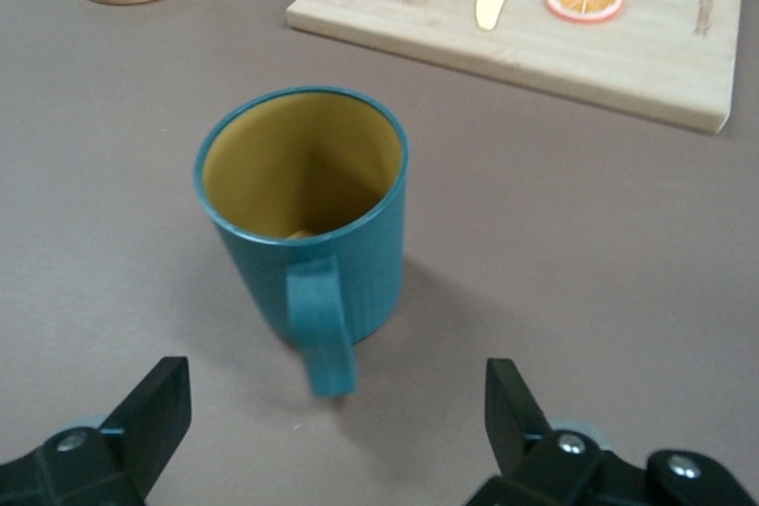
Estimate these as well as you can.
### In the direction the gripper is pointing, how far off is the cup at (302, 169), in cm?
I'd say 9.2 cm.

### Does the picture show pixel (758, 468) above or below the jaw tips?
In the picture, pixel (758, 468) is below the jaw tips.

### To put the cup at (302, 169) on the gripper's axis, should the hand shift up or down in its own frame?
Move up.

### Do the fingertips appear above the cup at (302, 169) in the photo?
No.

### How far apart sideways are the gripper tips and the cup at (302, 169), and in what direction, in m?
Roughly 0.022 m left for the cup at (302, 169).

